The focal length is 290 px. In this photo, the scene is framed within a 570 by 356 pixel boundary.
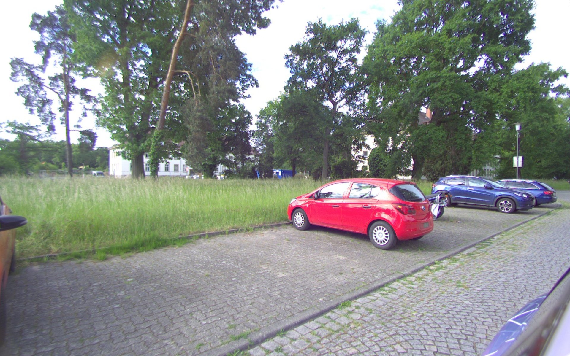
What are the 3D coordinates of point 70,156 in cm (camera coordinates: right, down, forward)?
(-2592, -215, 3623)

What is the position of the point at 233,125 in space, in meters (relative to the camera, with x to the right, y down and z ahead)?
(-9.66, -9.62, 59.68)

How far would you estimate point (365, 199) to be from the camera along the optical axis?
6720mm

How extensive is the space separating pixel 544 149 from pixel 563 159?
13.7 m

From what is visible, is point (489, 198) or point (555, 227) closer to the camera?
point (555, 227)

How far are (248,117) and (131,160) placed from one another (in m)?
34.2

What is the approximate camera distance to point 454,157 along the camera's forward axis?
49271 mm

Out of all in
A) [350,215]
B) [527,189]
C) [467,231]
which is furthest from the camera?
[527,189]

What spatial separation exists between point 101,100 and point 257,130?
1188 inches

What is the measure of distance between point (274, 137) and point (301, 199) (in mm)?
42454

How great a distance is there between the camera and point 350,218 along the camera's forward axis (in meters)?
6.98

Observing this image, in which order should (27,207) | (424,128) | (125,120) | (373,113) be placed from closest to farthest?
(27,207), (125,120), (373,113), (424,128)

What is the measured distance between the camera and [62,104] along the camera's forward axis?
3635cm

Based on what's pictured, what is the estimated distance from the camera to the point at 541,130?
53151 mm

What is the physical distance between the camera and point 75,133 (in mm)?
38208

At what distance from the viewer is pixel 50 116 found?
37555 mm

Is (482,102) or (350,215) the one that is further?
(482,102)

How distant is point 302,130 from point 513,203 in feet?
66.8

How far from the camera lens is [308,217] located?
26.1 feet

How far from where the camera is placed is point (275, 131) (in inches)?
2106

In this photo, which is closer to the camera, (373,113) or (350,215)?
(350,215)

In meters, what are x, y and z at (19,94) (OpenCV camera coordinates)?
(-31.07, -9.19, 35.03)

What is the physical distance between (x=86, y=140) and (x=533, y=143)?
7306 centimetres
